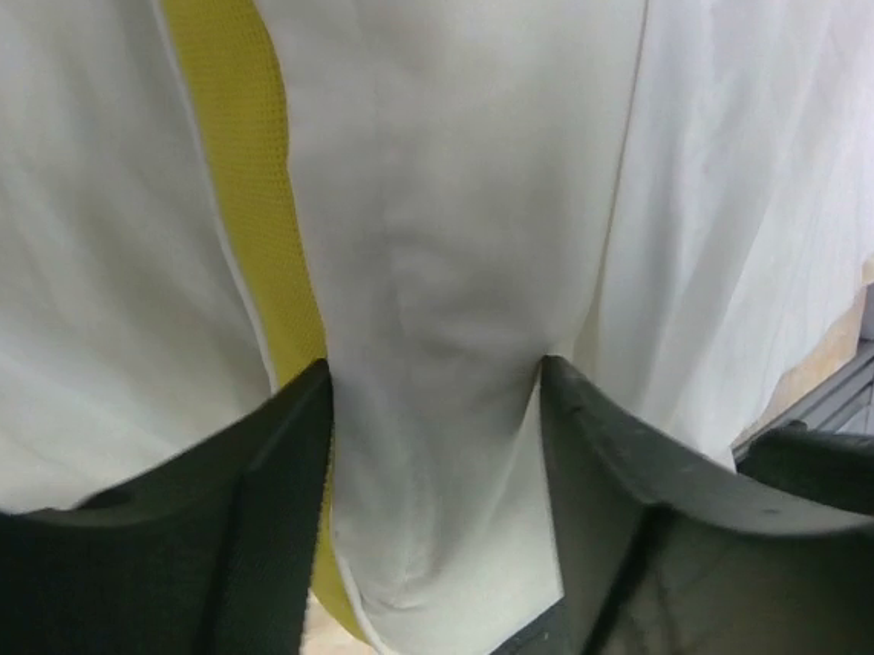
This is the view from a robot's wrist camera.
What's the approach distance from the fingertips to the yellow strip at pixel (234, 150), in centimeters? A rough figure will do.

3 cm

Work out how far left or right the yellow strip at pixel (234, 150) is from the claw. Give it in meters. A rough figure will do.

left 0.04 m

